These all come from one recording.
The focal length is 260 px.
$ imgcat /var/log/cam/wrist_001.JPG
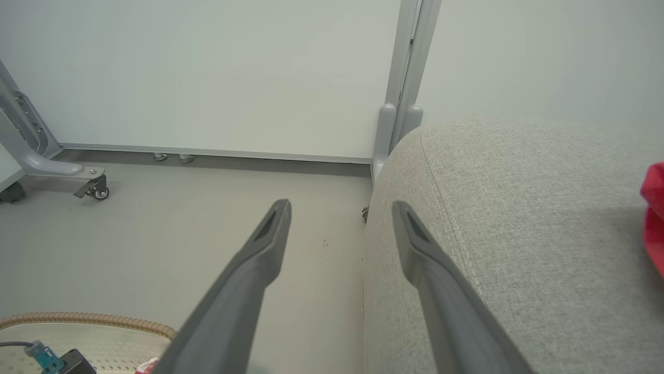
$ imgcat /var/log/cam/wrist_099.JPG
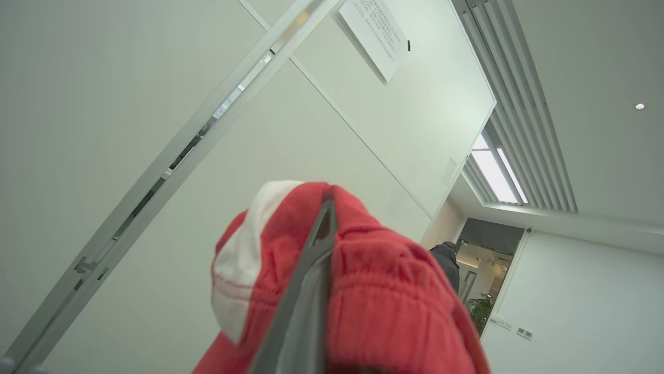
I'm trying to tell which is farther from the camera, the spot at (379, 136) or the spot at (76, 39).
The spot at (379, 136).
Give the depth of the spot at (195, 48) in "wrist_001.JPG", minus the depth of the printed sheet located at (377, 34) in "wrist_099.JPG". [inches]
-16.1 inches.
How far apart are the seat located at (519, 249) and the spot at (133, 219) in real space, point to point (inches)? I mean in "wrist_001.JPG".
~29.5 inches.
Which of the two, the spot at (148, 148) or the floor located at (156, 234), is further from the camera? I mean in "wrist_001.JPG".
The spot at (148, 148).
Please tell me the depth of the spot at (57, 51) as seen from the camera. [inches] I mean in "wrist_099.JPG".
~19.5 inches.
